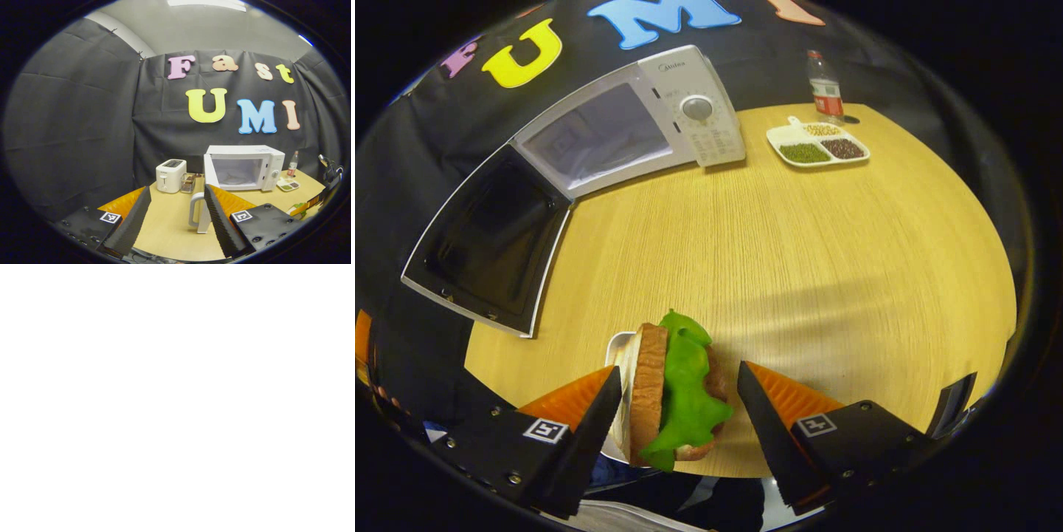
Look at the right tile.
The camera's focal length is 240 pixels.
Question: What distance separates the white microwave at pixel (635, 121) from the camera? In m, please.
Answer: 0.32

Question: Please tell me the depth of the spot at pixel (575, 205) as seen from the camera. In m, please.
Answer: 0.47

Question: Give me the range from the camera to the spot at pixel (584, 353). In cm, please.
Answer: 26

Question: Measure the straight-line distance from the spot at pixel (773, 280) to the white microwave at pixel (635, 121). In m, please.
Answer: 0.36

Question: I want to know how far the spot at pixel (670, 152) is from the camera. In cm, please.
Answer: 37

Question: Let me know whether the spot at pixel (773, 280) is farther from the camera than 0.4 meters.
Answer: No

